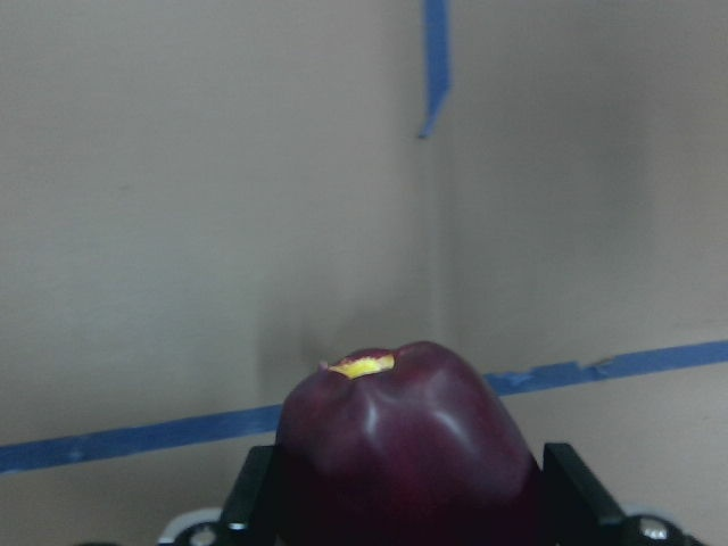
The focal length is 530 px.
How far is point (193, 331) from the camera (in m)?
0.181
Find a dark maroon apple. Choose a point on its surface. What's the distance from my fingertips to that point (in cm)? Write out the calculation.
Where the fingertips would meet: at (407, 463), depth ≈ 16.0 cm
Dark maroon apple: at (403, 452), depth ≈ 13.2 cm
Ahead = object depth − fingertip depth = 13.2 − 16.0 = -2.8 cm
Right of the fingertips ≈ -0.3 cm
Down from the fingertips ≈ -1.3 cm
Straight-line distance = √(ahead² + right² + down²) = √((-2.8)² + (-0.3)² + (-1.3)²) = 3.1 cm
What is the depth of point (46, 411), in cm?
17.4
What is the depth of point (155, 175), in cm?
17.6
